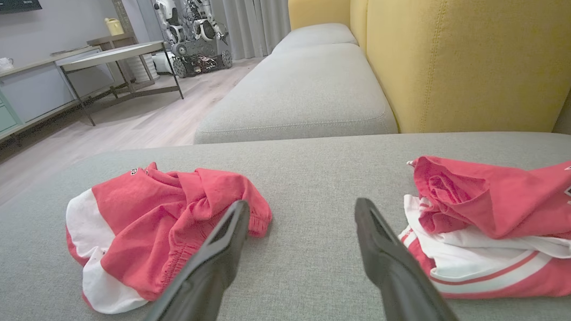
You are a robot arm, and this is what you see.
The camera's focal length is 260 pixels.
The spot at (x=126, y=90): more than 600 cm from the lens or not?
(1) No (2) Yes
(1)
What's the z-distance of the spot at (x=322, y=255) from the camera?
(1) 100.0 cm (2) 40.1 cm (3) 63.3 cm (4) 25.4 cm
(4)
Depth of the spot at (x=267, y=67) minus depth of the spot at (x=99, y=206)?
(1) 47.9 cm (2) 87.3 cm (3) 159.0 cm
(2)
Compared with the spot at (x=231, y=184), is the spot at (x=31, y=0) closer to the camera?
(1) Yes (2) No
(2)
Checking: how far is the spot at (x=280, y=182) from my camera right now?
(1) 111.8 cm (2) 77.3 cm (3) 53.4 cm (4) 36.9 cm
(4)
